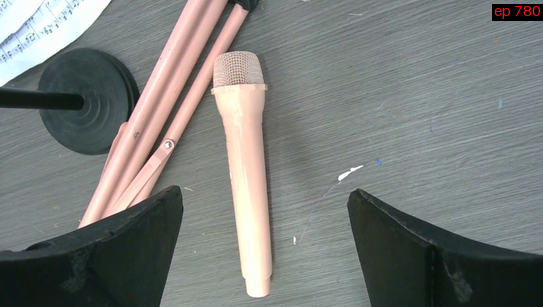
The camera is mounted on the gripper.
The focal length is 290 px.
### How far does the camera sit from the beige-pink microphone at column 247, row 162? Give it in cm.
26.0 cm.

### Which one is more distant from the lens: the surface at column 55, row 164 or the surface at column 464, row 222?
The surface at column 55, row 164.

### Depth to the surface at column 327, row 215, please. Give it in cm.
28.9 cm.

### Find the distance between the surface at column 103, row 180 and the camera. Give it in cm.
26.6 cm.

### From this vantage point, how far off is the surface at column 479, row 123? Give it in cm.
25.8 cm.

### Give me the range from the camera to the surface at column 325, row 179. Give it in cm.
28.5 cm.

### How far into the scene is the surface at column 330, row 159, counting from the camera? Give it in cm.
28.2 cm.

